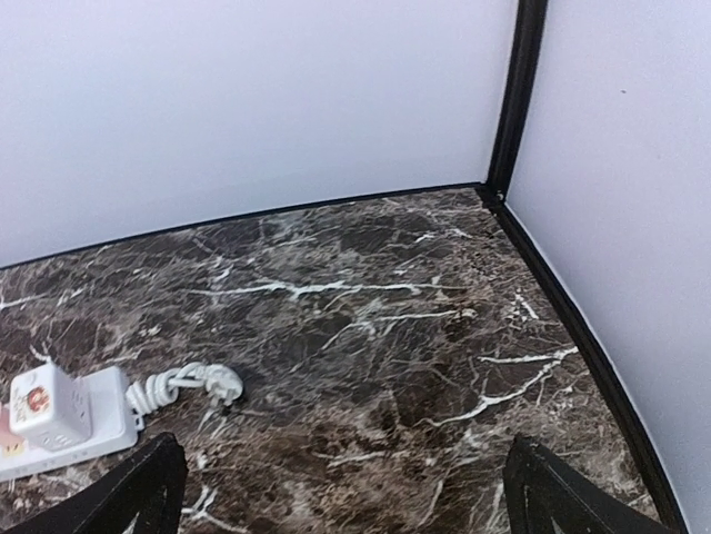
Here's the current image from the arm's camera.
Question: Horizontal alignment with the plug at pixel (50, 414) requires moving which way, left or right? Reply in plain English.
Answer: Left, no doubt.

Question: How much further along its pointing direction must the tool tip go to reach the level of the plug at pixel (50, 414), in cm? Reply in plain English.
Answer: 8.9 cm or so.

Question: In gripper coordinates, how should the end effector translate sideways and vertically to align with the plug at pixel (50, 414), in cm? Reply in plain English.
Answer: Shift 23.4 cm left and 11.3 cm down.

